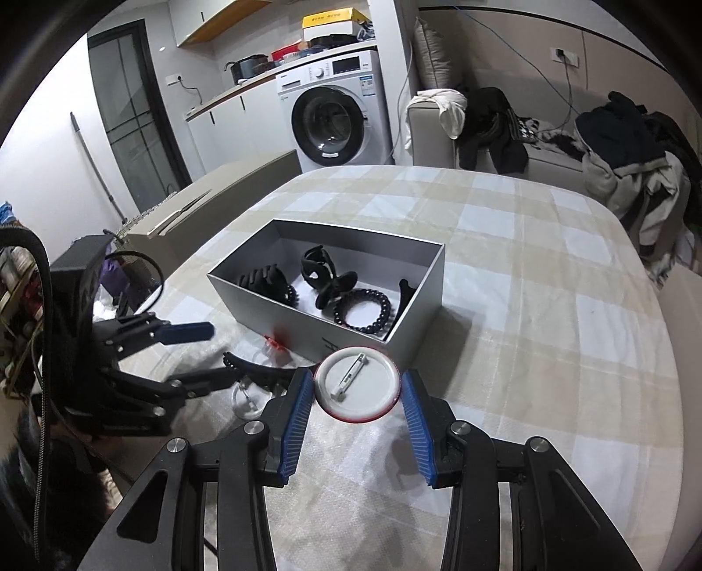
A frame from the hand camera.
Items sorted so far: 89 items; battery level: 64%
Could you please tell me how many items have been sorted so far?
So far, 89 items have been sorted.
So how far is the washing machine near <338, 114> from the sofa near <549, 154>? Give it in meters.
Roughly 1.074 meters in a straight line.
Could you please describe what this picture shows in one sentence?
A gripper holds a round white badge with a pin on its back over a checked tablecloth, near a grey box of black hair accessories, with a washing machine and a sofa piled with clothes in the background.
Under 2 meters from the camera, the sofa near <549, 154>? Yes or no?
yes
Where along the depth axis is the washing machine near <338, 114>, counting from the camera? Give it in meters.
It's roughly 1.205 meters from the lens.
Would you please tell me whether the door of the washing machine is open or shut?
The washing machine's door is shut.
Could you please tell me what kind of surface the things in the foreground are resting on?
A table with a checked cloth.
